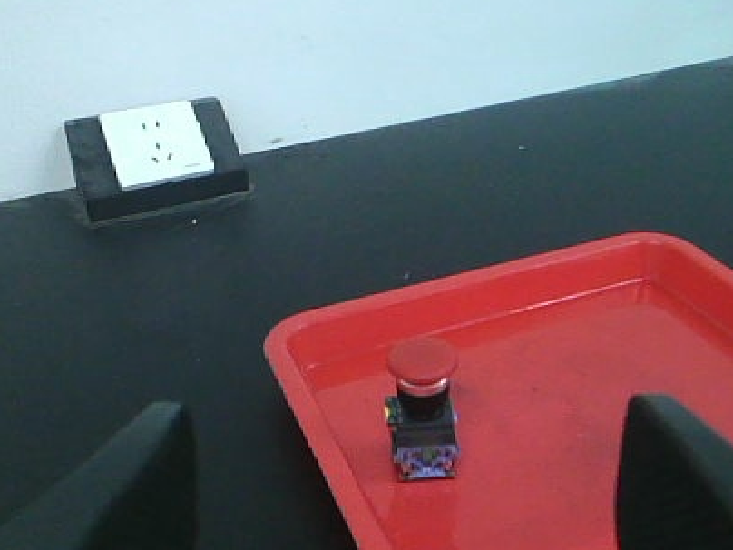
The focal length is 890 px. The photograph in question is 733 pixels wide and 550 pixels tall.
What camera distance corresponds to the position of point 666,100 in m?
1.02

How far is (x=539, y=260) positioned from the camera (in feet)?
2.16

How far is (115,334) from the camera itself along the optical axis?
0.67 meters

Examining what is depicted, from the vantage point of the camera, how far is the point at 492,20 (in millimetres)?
991

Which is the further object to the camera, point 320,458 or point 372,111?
point 372,111

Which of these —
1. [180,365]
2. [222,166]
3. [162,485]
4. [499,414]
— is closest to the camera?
[162,485]

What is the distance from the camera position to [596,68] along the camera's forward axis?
1.08 meters

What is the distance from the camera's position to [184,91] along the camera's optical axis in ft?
2.93

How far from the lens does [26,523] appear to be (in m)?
0.09

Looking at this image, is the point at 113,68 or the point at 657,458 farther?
the point at 113,68

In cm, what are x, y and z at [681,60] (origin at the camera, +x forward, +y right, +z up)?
(112.6, 40.5, 27.5)

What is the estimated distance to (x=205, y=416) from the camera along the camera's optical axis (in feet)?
1.88

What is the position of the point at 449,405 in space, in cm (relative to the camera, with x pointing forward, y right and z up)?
(50.3, 4.6, -7.3)

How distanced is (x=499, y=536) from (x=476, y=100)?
65.9cm

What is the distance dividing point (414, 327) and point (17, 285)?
331mm

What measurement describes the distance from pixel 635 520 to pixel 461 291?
521 millimetres

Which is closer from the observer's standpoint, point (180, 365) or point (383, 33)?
point (180, 365)

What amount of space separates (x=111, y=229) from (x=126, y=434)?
73.4 centimetres

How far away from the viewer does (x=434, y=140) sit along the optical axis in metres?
0.95

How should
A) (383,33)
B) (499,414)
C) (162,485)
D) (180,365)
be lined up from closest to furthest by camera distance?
(162,485) < (499,414) < (180,365) < (383,33)

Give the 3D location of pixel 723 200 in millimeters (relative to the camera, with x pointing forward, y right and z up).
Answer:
(795, 322, 67)

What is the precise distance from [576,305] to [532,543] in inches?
9.26

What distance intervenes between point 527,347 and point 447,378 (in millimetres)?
150
